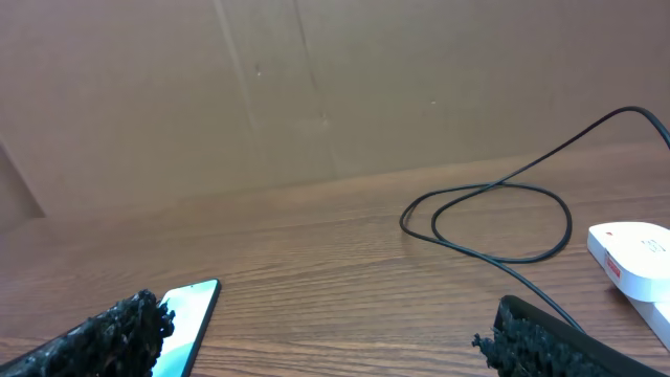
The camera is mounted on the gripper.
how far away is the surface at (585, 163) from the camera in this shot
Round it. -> 19 inches
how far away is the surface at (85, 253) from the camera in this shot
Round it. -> 25 inches
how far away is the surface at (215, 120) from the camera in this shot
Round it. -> 26 inches
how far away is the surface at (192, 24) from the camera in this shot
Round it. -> 24 inches
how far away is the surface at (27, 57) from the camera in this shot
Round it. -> 28 inches
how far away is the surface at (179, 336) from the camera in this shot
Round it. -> 14 inches
